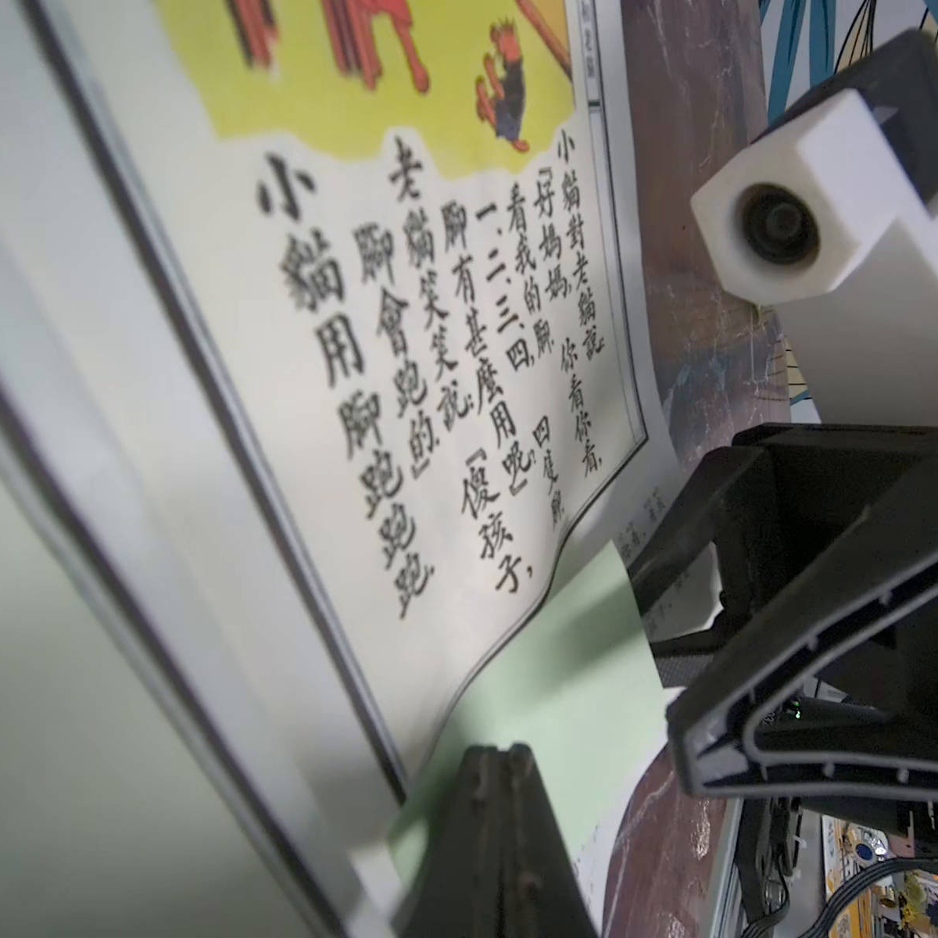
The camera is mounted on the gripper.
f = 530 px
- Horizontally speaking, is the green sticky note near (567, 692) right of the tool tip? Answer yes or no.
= Yes.
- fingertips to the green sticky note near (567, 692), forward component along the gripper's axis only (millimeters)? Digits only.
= 20
